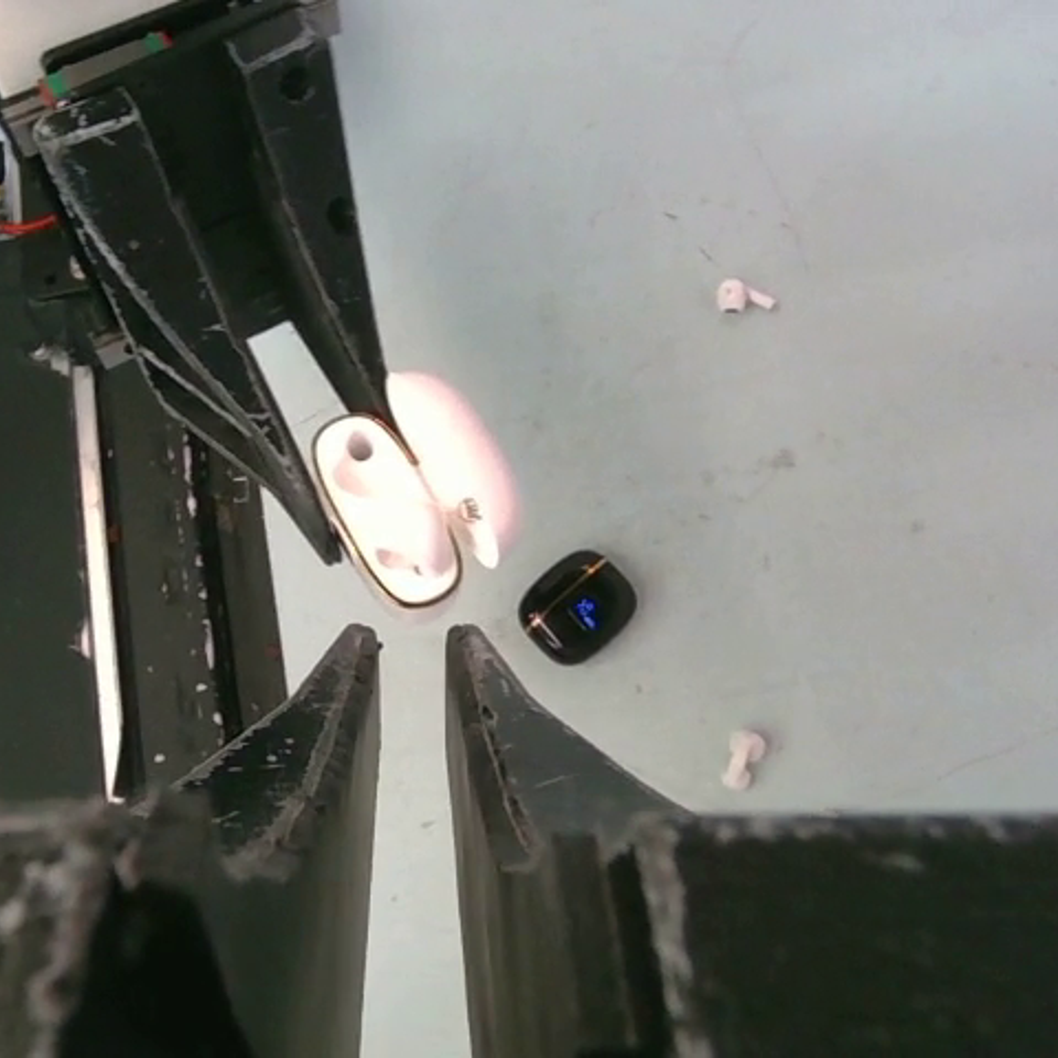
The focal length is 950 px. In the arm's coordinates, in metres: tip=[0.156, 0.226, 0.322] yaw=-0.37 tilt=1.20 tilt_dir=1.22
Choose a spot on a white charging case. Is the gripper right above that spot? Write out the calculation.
White charging case: pixel (415, 483)
Going straight down, the gripper lands at: (455, 772)
Error right in the picture ≈ -0.003 m
Error up in the picture ≈ 0.052 m
Picture right, in the arm's axes = (cos(yaw), sin(yaw)) = (cos(-0.37), sin(-0.37)) = (0.932, -0.362)
Picture up, in the arm's axes = (-sin(yaw), cos(yaw)) = (0.362, 0.932)
Move = error right × picture right + error up × picture up = -0.003 × (0.932, -0.362) + 0.052 × (0.362, 0.932) = (0.016, 0.050) m
Goal = tip + move = (0.156, 0.226) + (0.016, 0.050) = (0.172, 0.276) m
Length of the move = √(0.016² + 0.050²) = 0.052 m
Lined up (within 0.02 m)? 0.052 ≥ 0.02, so no
